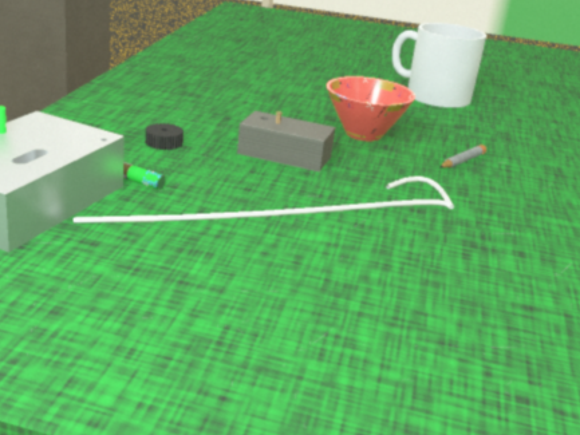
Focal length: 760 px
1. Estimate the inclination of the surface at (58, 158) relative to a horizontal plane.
roughly 1 deg
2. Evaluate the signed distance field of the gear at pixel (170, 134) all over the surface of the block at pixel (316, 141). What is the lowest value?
roughly 6.0 centimeters
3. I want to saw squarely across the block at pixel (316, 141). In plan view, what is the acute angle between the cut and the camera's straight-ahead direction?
roughly 18 deg
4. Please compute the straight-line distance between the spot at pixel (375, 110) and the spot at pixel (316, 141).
roughly 10.0 centimeters
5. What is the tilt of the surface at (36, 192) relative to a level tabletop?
roughly 90 deg
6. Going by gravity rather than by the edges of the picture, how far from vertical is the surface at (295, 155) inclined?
roughly 0 deg
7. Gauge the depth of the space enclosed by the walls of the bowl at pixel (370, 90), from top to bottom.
roughly 5.0 centimeters
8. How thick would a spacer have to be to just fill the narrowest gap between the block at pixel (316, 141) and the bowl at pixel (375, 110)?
roughly 4.4 centimeters
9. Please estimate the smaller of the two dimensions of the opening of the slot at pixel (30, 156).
roughly 1.5 centimeters
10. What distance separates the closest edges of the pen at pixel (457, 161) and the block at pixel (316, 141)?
roughly 11.5 centimeters
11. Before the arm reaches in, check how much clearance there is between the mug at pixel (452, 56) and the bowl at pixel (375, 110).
roughly 12.3 centimeters
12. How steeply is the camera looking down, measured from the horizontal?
roughly 27 deg
